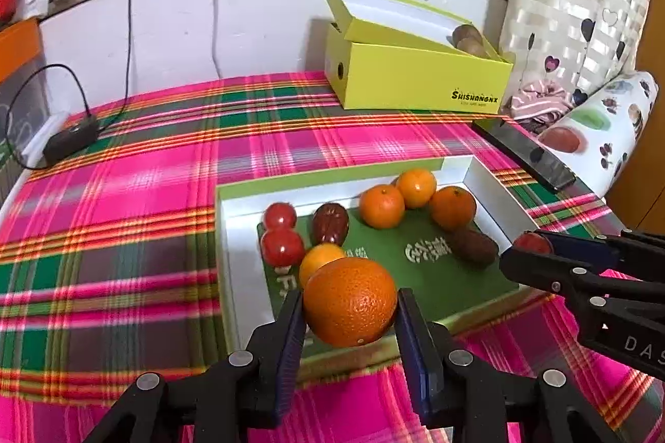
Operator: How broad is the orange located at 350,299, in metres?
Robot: Maybe 0.034 m.
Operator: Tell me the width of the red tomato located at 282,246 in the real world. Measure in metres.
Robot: Best guess: 0.030 m.
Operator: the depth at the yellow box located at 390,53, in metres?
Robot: Roughly 0.370 m from the viewpoint.
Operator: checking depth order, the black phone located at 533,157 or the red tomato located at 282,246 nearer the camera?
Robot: The red tomato.
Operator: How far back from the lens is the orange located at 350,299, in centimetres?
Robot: About 10.5 cm from the camera.
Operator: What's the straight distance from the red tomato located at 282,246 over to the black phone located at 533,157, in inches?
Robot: Somewhere around 13.7 in.
